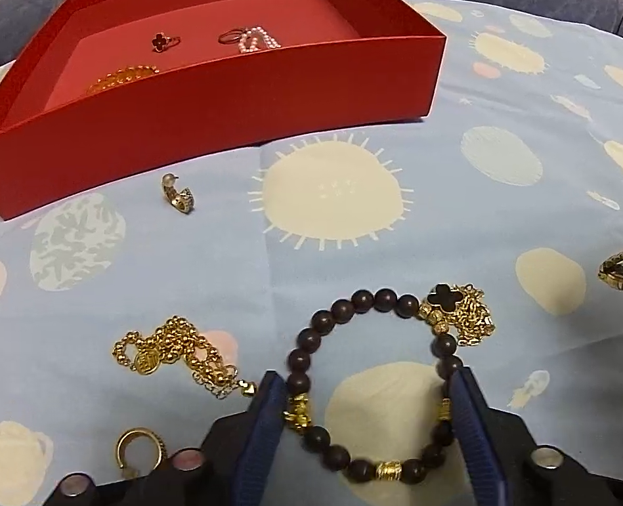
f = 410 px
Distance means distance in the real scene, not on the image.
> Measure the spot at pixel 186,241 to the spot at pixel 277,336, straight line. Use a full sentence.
The distance separating the spot at pixel 186,241 and the spot at pixel 277,336 is roughly 6 cm.
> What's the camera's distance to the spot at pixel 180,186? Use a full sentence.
The camera is separated from the spot at pixel 180,186 by 18 cm.
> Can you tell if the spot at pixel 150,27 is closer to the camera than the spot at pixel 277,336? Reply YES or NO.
NO.
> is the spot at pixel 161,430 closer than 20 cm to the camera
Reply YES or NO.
YES.
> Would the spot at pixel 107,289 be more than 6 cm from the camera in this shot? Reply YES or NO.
YES.
